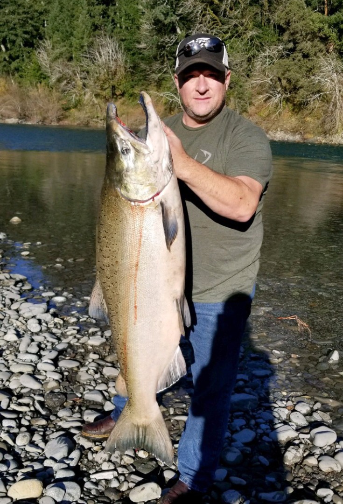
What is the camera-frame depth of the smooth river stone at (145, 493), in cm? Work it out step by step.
Edges: (128, 497), (160, 488)
Real size parallel to the image plane ≈ 20.9 cm
Apparent size = √((160 − 128)² + (497 − 488)²) = 33 px
Focal length ≈ 450 px
Depth = focal length × real size ÷ apparent size = 450 × 20.9 ÷ 33 = 285.0 cm
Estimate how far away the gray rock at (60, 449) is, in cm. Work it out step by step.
Edges: (44, 448), (73, 448)
Real size parallel to the image plane ≈ 20.4 cm
Apparent size = 73 − 44 = 29 px
Depth = focal length × real size ÷ apparent size = 450 × 20.4 ÷ 29 = 316.6 cm
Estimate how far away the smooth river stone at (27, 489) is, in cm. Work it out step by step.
Edges: (7, 491), (43, 487)
Real size parallel to the image plane ≈ 22.0 cm
Apparent size = √((43 − 7)² + (491 − 487)²) = 36 px
Depth = focal length × real size ÷ apparent size = 450 × 22.0 ÷ 36 = 275.0 cm
